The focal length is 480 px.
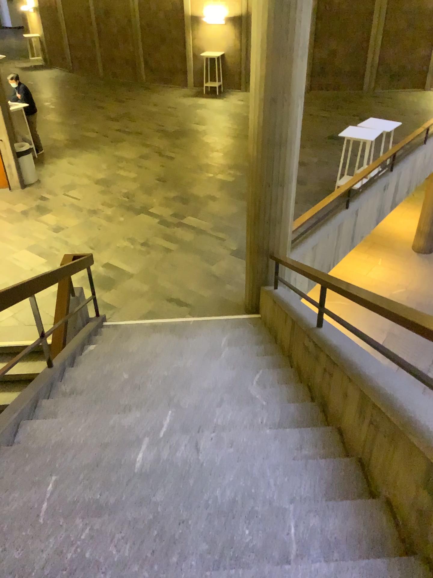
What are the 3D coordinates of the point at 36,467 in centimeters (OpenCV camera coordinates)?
(-95, 97, 252)

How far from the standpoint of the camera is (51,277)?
3.52 metres

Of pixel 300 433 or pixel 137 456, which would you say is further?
pixel 300 433

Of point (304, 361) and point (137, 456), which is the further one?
point (304, 361)

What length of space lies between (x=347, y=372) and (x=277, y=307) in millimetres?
1921

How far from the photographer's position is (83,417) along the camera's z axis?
3.13 metres

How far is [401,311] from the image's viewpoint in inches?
82.6

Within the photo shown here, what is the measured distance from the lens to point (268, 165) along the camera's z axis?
4.86 metres

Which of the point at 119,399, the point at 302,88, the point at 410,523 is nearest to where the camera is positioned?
the point at 410,523

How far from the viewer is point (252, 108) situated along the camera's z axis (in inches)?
185

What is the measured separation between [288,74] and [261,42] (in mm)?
375

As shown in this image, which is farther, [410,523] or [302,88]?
[302,88]

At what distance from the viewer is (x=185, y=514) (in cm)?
207

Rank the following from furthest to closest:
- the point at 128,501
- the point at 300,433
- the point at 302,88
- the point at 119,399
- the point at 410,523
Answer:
1. the point at 302,88
2. the point at 119,399
3. the point at 300,433
4. the point at 128,501
5. the point at 410,523

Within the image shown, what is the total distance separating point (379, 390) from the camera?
7.20ft

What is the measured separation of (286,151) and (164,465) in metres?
3.38

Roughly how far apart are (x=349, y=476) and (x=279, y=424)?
684mm

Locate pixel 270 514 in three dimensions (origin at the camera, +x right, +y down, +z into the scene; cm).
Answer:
(24, 100, 206)

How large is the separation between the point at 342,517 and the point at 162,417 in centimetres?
140

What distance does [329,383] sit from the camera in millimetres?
2926

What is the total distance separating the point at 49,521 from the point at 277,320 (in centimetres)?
287

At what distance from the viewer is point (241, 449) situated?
264cm

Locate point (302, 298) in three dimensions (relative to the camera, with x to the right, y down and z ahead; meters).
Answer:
(0.76, 0.13, 4.22)
